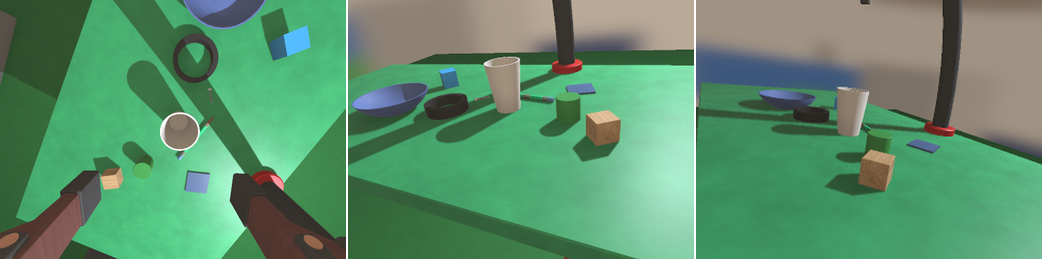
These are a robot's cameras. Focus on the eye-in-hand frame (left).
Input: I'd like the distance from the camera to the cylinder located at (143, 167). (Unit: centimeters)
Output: 36.2
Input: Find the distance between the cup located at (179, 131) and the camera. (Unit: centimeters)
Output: 37.7
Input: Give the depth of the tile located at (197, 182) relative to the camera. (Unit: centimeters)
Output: 41.8
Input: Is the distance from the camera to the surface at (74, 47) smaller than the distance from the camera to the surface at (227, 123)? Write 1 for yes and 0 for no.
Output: 0
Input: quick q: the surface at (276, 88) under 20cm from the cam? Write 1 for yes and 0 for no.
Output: 0
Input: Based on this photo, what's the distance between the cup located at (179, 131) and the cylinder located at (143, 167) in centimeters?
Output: 12.4
